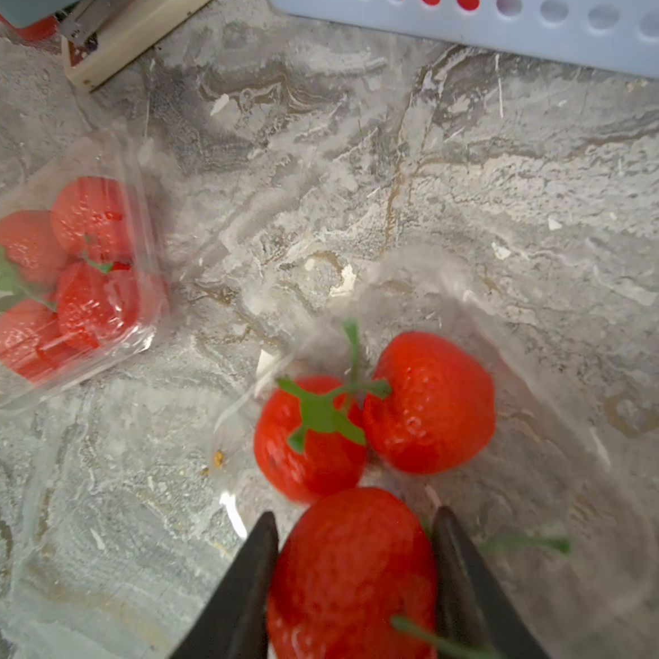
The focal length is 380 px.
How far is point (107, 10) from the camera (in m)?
0.21
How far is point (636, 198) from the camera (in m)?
0.13
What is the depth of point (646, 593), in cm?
11.1
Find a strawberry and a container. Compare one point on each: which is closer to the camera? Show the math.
Strawberry: pixel (355, 568), depth ~ 8.0 cm
Container: pixel (535, 484), depth ~ 12.5 cm
Compare the depths: 8.0 < 12.5
Answer: strawberry
